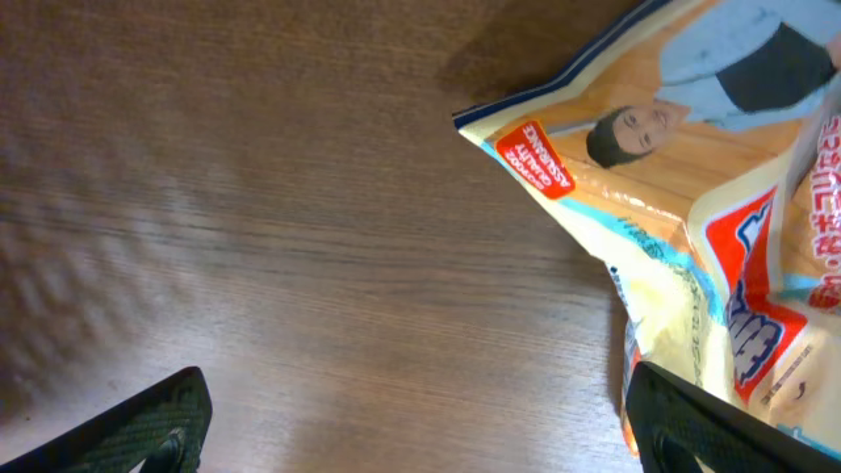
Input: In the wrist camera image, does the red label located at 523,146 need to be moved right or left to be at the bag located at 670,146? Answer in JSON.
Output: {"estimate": "right"}
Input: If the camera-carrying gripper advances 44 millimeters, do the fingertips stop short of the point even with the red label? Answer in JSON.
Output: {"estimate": true}
